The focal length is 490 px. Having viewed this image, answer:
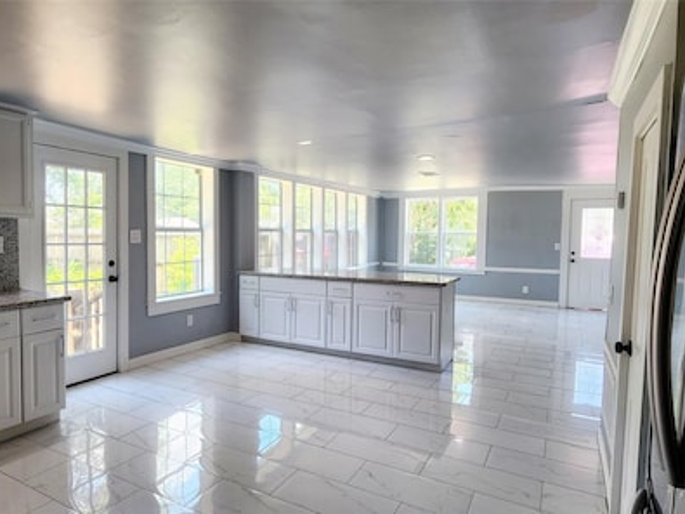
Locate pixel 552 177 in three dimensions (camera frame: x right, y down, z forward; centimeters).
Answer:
(288, -110, 712)

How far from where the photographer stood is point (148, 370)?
13.9 feet

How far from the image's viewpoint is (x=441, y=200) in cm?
913

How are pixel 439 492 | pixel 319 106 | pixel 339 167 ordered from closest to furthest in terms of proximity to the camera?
pixel 439 492 → pixel 319 106 → pixel 339 167

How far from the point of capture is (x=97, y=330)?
156 inches

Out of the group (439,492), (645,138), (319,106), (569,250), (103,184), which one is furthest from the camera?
(569,250)

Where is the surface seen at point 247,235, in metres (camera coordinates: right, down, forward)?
(-1.10, -0.25, 5.52)

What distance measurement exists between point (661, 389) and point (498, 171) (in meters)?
5.78

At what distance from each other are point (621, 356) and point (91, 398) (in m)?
3.39

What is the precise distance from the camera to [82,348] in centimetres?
385

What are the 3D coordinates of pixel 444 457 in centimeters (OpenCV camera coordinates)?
(56, 112, 281)

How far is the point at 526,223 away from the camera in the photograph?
846 cm

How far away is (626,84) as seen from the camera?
247cm

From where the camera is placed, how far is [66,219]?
3691 mm

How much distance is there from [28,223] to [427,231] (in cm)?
707

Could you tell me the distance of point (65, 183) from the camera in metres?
3.67

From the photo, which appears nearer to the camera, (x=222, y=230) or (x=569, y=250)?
(x=222, y=230)

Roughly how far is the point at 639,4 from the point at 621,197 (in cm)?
114

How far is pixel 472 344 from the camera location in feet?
18.4

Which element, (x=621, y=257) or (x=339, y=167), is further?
(x=339, y=167)

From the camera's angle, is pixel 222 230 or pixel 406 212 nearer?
pixel 222 230

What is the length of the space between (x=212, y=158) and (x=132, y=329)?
1.89 metres

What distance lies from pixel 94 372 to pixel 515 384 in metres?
3.52
